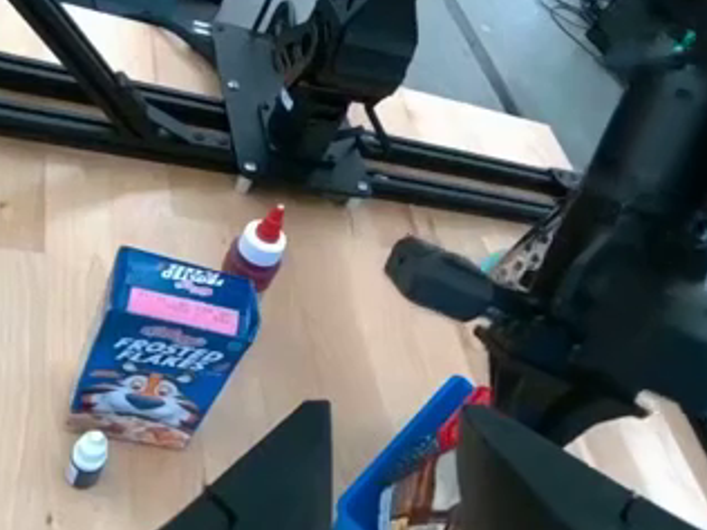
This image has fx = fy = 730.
**Question:** I'd like the distance from the camera to pixel 39,459. Reply in plain English.
**Answer:** Pixel 39,459 appears at a camera distance of 398 mm.

**Question:** Report the depth value at pixel 567,329. Reply in plain English.
**Answer:** Judging by eye, pixel 567,329 is 313 mm from the camera.

**Question:** how far away is pixel 347,504 from the camera in this shot
Reply in plain English.
**Answer:** Measured from the camera, pixel 347,504 is 409 mm away.

**Question:** Tell which is farther away: pixel 365,233 or pixel 596,193. Reply in plain English.
**Answer:** In this photo, of pixel 365,233 and pixel 596,193, the more distant one is pixel 365,233.

**Question:** Could you work out the distance between pixel 365,233 and pixel 567,329? Reply in plain English.
**Answer:** Pixel 567,329 lies at a distance from pixel 365,233 of about 353 mm.

**Question:** Report the point-to-point distance between pixel 430,338 and pixel 347,504. Reply in plain English.
**Answer:** Measured point to point, pixel 430,338 and pixel 347,504 are 218 mm apart.

